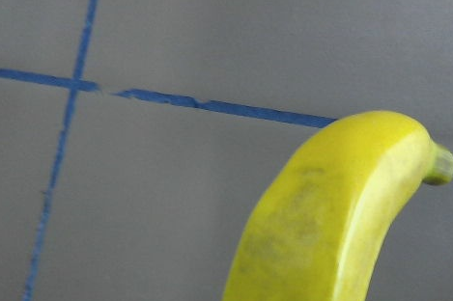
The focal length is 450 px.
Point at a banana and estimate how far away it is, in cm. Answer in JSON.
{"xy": [317, 227], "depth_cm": 11.4}
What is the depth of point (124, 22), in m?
0.44
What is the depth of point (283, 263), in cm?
11.3
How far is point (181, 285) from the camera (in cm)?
39.9
